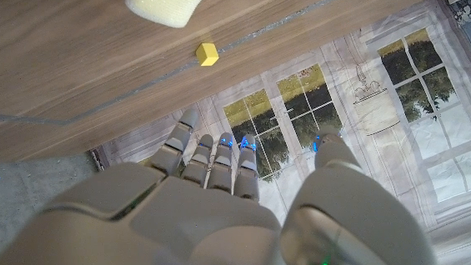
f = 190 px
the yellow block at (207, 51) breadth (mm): 38
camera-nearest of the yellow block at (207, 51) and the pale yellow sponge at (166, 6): pale yellow sponge
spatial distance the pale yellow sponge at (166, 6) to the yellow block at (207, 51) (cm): 15
